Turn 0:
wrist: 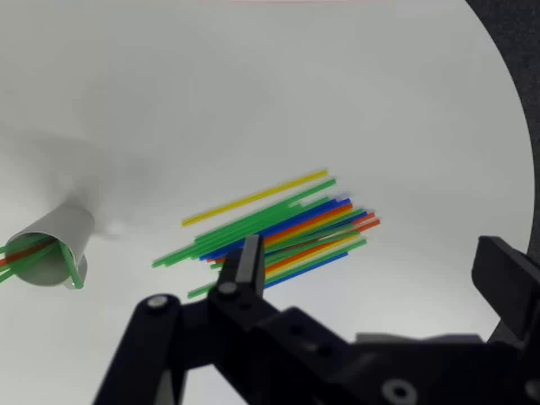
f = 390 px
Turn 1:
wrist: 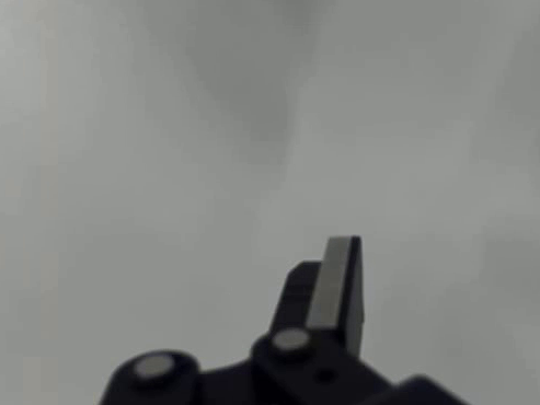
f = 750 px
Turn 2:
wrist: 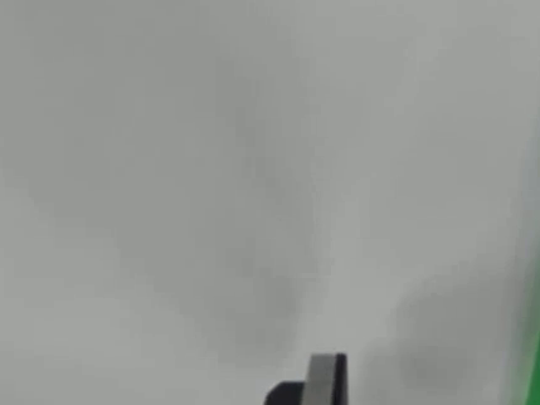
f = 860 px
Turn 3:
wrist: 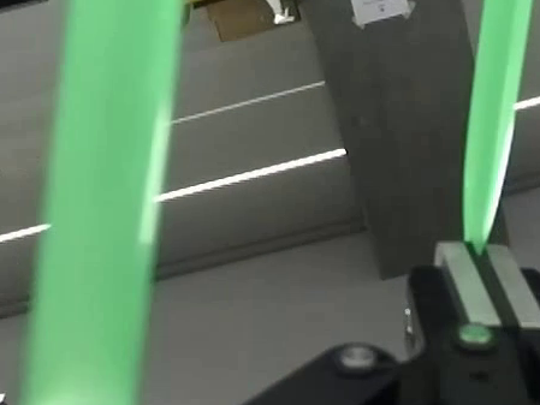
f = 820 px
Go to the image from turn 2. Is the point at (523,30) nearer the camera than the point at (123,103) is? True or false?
true
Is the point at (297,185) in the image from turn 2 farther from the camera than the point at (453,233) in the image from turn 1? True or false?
false
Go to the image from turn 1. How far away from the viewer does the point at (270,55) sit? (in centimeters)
17.4
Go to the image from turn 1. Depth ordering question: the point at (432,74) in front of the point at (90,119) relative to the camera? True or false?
true
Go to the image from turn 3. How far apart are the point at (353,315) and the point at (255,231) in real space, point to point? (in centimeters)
90.7
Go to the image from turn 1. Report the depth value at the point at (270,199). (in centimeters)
20.2
